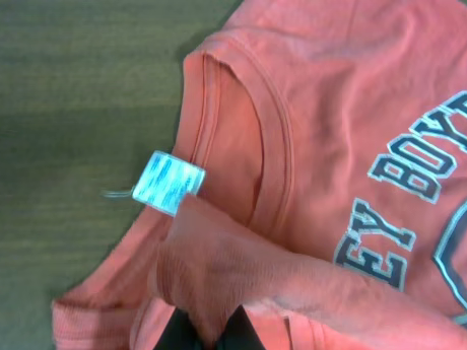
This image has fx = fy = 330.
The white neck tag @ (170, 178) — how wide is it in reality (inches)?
I'd put it at 1.2 inches.
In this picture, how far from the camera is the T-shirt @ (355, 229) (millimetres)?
About 201 millimetres from the camera.
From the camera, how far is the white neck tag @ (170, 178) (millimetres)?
Close to 199 millimetres.
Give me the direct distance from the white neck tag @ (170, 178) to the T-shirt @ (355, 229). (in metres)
Just about 0.117 metres.
